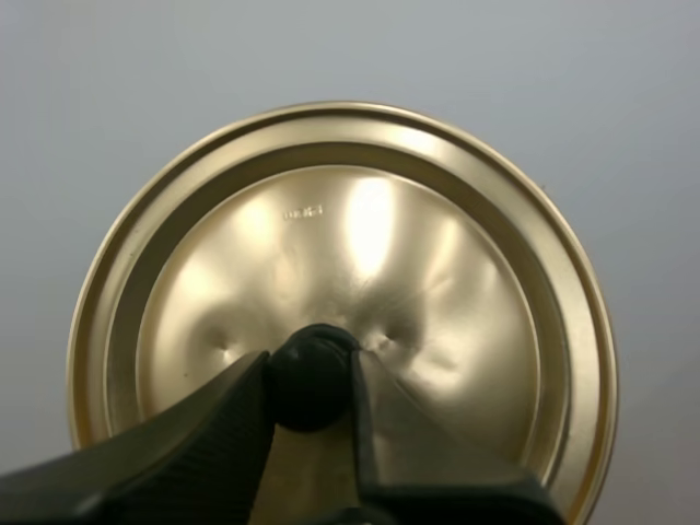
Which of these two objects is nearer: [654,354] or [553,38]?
[553,38]

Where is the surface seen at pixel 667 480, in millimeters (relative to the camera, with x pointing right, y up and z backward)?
(353, -250, -481)

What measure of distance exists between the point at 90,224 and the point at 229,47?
8.69 inches

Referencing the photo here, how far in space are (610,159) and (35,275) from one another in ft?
1.848

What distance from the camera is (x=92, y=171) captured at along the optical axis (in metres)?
0.411

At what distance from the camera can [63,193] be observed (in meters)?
0.414

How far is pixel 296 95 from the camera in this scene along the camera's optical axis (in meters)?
0.394

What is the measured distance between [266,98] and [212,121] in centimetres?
5.6

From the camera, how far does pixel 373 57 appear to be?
38.3cm

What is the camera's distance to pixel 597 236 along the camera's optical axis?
1.330 ft

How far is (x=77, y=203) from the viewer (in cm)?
41.7

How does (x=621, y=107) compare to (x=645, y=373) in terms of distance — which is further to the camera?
(x=645, y=373)

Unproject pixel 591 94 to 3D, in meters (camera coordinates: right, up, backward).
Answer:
(0.211, 0.151, -0.382)

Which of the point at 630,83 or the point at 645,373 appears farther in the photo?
the point at 645,373

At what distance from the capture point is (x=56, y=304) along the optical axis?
1.363 feet

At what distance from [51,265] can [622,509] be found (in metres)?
0.680

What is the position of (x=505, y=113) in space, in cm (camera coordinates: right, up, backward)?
(13.6, 13.6, -38.8)

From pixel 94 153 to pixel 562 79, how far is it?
0.443 metres

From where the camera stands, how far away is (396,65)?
0.384 meters

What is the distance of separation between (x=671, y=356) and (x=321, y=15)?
48.6 cm

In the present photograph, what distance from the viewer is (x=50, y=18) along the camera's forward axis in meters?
0.415
